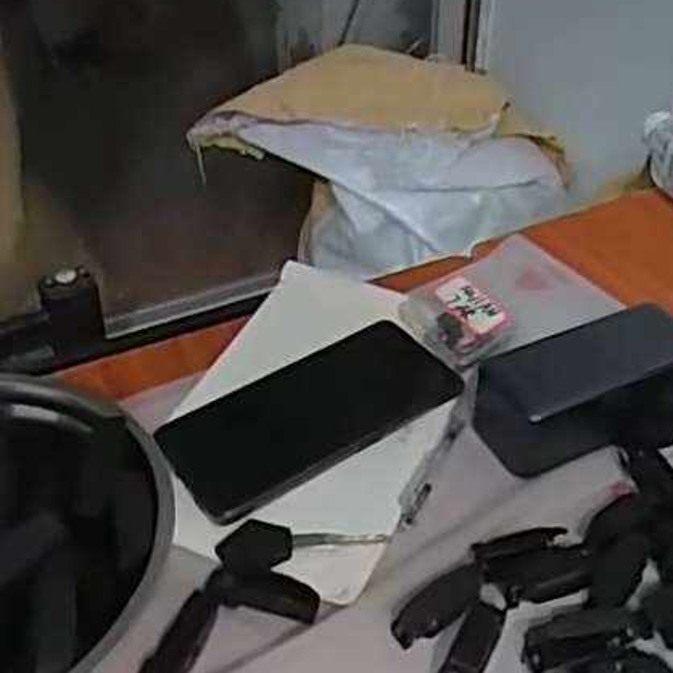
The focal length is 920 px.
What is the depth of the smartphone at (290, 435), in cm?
53.1
